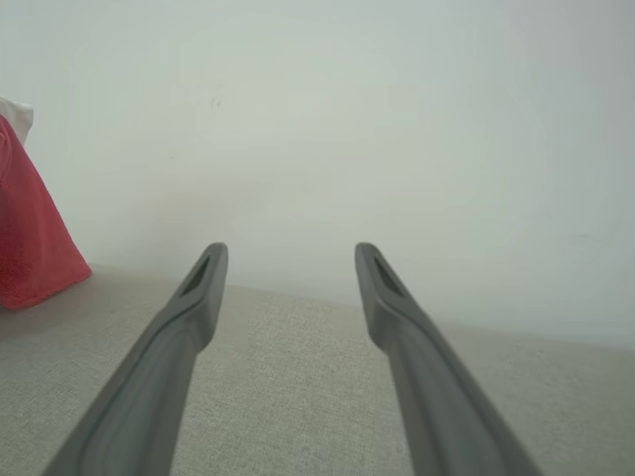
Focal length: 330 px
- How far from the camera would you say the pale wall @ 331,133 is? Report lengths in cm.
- Roughly 49.4 cm from the viewpoint.
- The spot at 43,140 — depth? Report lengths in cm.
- Depth: 66.4 cm.
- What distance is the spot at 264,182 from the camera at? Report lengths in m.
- I'd say 0.550 m.
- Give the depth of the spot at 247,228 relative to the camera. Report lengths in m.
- Looks like 0.590 m.
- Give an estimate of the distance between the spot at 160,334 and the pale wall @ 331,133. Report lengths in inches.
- I'd say 18.3 in.
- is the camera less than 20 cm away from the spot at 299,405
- no
